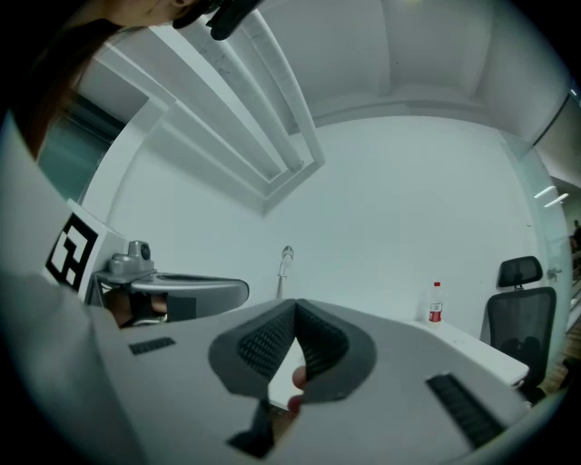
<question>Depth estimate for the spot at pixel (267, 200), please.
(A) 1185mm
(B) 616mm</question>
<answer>A</answer>
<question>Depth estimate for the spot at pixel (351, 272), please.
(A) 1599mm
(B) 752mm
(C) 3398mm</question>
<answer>B</answer>
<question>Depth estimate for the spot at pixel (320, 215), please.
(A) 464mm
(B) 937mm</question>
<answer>B</answer>
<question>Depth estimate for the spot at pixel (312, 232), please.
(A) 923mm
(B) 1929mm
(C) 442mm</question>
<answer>A</answer>
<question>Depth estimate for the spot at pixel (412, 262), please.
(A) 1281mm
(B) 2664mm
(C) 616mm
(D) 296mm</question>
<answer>C</answer>
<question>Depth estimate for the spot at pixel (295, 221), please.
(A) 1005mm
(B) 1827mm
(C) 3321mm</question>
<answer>A</answer>
